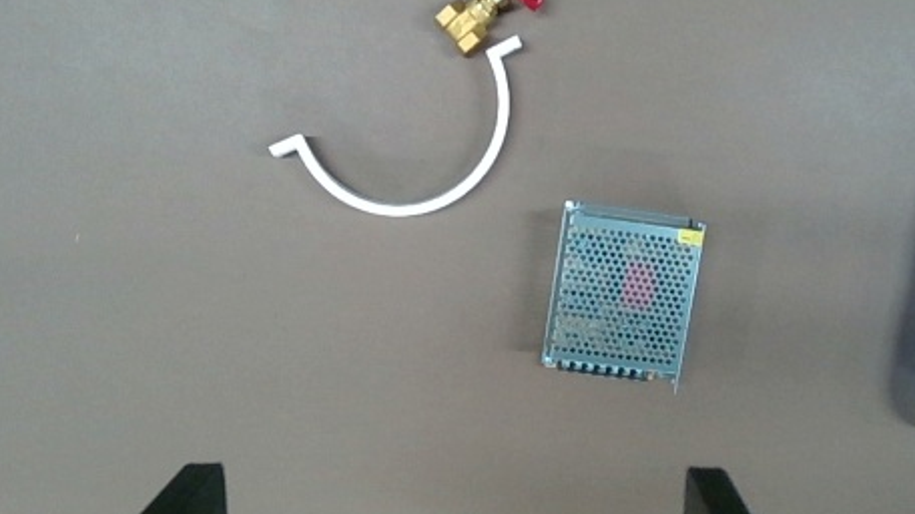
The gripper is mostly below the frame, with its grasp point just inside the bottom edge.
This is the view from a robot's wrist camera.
1. How far is the white curved bracket laterally from where the fingertips are?
From here, 14.2 cm left.
2. Tell me the along-axis distance from the gripper's tips to the white curved bracket.
40.7 cm forward.
3. In the gripper frame, how far must I translate up or down so I'm aligned with the white curved bracket?
Roughly 7.7 cm up.
